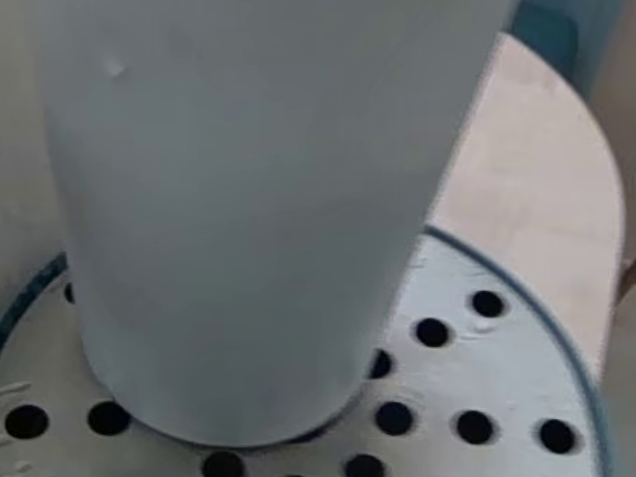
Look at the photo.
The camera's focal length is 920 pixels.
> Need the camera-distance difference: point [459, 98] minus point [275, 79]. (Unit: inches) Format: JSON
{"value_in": 0.8}
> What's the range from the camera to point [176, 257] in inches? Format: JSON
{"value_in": 5.5}
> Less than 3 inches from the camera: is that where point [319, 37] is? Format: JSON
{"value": false}
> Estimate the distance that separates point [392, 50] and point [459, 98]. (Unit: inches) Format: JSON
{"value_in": 0.9}
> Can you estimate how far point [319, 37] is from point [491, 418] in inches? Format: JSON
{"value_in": 4.3}
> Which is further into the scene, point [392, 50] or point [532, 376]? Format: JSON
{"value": "point [532, 376]"}
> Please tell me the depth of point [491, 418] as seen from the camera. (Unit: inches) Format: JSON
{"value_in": 7.6}
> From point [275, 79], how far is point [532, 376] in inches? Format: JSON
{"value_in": 4.4}
